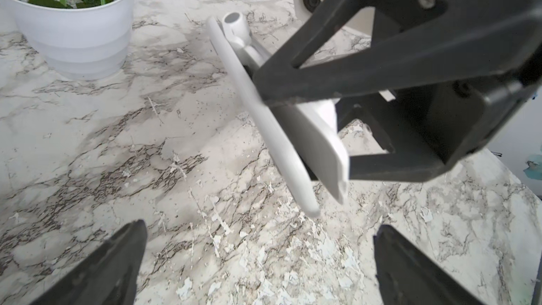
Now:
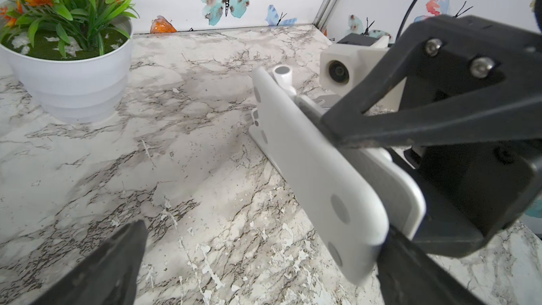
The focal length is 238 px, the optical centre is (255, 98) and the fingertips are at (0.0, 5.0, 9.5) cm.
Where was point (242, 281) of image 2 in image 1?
[249, 228]
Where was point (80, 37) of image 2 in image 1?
out of view
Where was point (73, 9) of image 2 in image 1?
out of view
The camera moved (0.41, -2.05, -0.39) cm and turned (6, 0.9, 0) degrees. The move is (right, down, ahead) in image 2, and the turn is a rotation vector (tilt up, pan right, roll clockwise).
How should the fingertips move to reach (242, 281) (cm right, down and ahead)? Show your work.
In image 1: (249, 228)
Lens distortion: small, but non-square pixels can throw off triangulation
Estimated depth ≈ 26.1 cm
Right of the camera ≈ -1.5 cm
Down from the camera ≈ 18.8 cm
Offset = (right, down, depth) - fingertips = (-1.5, 18.8, 26.1) - (0.0, 5.0, 9.5) = (-1.5, 13.8, 16.6) cm
Between the fingers? no
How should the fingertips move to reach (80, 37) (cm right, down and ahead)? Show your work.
In image 1: out of view, so can't triangulate
Estimated depth ≈ 24.9 cm
Right of the camera ≈ -18.3 cm
Down from the camera ≈ -6.1 cm
Offset = (right, down, depth) - fingertips = (-18.3, -6.1, 24.9) - (0.0, 5.0, 9.5) = (-18.3, -11.1, 15.4) cm
Between the fingers? no
